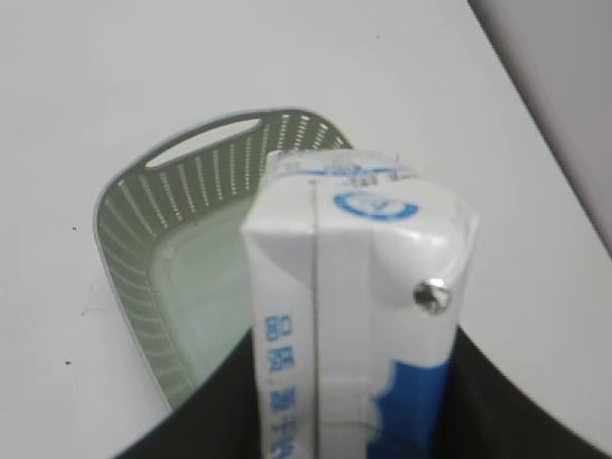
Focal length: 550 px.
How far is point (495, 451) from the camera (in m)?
0.073
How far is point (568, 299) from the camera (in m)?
0.414
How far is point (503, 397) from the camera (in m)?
0.086
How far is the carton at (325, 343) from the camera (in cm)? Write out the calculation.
True span ≈ 3.2 cm
Edges: (255, 343), (453, 343)
Span in pixels = 453 - 255 = 198 px
Distance = focal length * true span / span in pixels = 550 * 3.2 / 198 = 8.9 cm
